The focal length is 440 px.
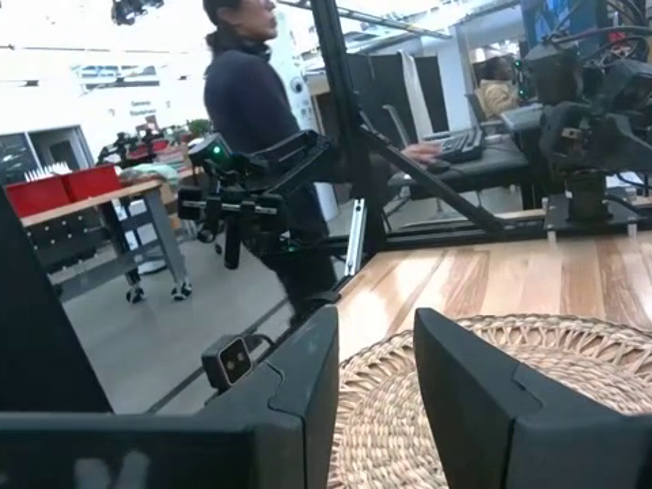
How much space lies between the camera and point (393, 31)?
4293 millimetres

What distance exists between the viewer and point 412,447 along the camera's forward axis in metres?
0.343

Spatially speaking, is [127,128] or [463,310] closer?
[463,310]

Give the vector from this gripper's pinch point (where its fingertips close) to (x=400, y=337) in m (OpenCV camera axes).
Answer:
(0.073, 0.088, 0.400)

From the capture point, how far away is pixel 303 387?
0.067 m

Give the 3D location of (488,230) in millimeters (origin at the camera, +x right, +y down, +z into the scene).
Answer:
(275, -24, 743)

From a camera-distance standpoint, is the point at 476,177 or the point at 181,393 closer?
the point at 476,177

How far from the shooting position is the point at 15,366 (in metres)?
0.699

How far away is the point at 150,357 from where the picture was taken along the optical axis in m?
2.705

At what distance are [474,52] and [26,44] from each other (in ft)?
14.535

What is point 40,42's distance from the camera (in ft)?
14.634

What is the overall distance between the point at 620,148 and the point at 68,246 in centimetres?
388.6

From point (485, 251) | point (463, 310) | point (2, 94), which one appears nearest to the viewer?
point (463, 310)

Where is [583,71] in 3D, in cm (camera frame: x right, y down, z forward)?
(31.6, -21.3, 53.4)

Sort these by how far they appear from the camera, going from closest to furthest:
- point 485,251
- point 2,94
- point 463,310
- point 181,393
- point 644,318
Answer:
point 644,318
point 463,310
point 485,251
point 181,393
point 2,94

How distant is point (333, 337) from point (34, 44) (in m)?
5.602

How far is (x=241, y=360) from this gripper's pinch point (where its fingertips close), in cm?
41.8

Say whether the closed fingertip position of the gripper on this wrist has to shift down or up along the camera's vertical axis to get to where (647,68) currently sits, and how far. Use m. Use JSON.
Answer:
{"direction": "up", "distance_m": 0.219}

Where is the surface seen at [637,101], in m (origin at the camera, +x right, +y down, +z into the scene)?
(0.359, -0.165, 0.499)

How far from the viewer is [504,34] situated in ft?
13.922

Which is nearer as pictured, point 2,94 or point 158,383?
point 158,383

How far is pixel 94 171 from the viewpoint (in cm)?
332.1

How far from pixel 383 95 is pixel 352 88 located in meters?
3.020

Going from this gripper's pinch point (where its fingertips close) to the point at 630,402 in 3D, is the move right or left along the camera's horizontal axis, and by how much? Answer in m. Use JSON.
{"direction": "right", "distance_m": 0.221}

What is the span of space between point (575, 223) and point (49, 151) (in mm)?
4892

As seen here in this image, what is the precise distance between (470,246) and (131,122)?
4.984 m

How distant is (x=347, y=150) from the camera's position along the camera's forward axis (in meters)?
0.796
